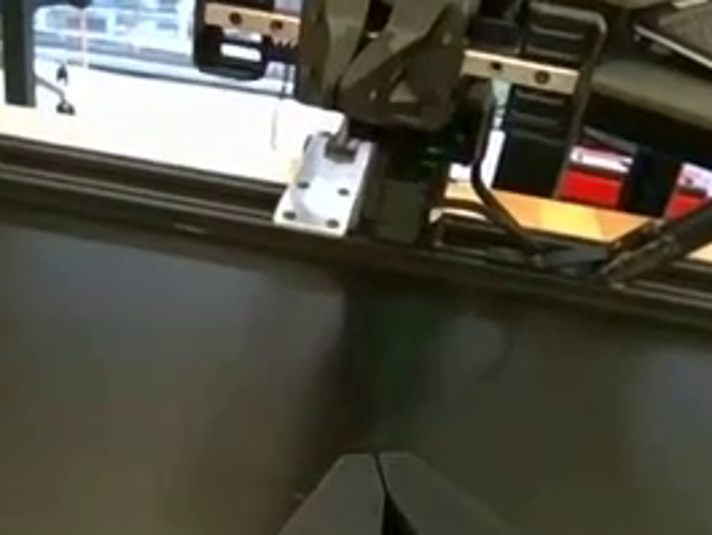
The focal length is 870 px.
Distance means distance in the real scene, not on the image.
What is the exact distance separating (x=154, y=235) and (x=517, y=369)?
252 mm

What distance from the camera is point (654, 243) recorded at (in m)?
0.563

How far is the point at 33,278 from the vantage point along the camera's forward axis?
1.674 feet

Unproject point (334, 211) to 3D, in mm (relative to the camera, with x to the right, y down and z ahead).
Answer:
(-16, -38, 606)

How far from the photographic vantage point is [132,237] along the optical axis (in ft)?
1.871

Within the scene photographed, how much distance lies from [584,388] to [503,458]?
89 millimetres

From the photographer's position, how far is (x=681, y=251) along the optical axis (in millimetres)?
559

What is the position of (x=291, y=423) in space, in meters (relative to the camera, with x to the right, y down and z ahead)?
(-0.033, 0.079, 0.435)

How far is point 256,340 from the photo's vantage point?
0.492 meters

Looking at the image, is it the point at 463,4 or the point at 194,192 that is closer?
the point at 463,4

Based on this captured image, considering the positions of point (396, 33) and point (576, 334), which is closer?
point (396, 33)

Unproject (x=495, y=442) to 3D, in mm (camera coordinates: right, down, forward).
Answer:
(71, 91, 449)

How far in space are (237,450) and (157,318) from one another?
118 mm

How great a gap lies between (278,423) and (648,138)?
55.0 cm

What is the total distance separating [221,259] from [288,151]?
0.533 ft

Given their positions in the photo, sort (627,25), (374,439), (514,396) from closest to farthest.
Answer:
1. (374,439)
2. (514,396)
3. (627,25)

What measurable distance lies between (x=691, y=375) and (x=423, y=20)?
0.294 meters

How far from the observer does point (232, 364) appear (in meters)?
0.470

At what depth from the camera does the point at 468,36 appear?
1.332 feet

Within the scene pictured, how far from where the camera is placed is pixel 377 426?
1.458 ft

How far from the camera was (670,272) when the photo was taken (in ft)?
2.026

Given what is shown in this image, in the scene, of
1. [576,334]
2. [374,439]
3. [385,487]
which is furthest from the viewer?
[576,334]

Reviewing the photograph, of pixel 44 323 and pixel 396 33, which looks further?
pixel 44 323
